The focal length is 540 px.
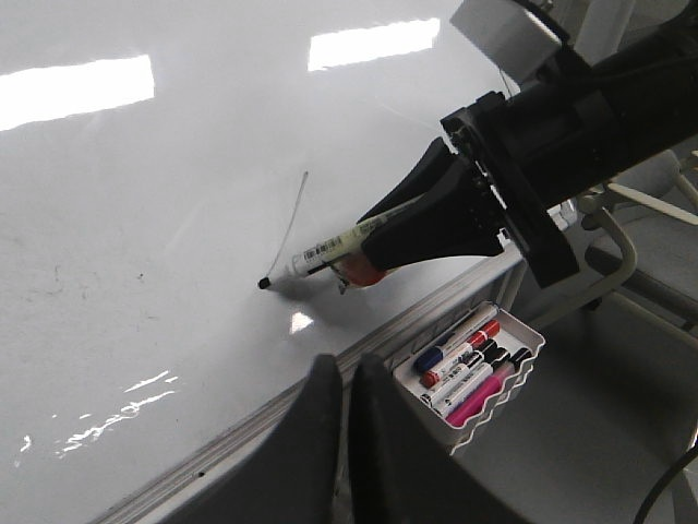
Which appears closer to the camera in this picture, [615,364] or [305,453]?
[305,453]

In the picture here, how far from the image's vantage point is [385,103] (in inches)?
16.55

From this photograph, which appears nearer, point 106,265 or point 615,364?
point 106,265

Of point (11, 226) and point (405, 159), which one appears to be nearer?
point (11, 226)

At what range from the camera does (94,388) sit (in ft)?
0.785

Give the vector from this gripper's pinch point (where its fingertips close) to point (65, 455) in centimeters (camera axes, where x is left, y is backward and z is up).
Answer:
(11.8, -11.0, -5.7)

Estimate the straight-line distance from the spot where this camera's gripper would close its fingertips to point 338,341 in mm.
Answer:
217

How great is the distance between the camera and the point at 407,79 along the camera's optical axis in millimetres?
446

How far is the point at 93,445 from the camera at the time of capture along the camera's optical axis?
0.233 m

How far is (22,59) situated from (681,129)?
310mm

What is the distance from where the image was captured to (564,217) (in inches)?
21.40

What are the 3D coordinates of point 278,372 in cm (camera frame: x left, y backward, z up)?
(3.9, -29.8, -7.3)

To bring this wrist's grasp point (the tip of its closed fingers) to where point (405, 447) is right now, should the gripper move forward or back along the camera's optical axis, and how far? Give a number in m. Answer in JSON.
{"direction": "back", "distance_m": 0.039}

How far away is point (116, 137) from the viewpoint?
27.8cm

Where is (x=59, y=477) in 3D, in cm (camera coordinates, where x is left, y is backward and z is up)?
(11.9, -22.2, -9.7)

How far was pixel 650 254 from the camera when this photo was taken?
1.364 m

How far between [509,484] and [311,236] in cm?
120.8

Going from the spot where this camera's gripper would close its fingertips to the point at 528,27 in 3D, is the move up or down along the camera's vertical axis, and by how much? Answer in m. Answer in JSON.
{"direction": "up", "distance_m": 0.120}

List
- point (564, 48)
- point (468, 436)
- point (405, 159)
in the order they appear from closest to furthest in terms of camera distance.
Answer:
point (564, 48)
point (405, 159)
point (468, 436)

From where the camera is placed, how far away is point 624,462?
4.664 ft

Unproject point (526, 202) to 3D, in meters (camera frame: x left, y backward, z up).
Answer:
(-0.081, -0.247, 0.017)

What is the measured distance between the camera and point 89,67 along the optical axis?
27.8 cm

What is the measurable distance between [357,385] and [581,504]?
1.460 meters

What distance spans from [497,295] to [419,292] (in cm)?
28.5

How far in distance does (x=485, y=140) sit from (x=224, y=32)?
7.14 inches

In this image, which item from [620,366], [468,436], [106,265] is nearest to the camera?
[106,265]

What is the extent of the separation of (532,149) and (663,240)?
1.380m
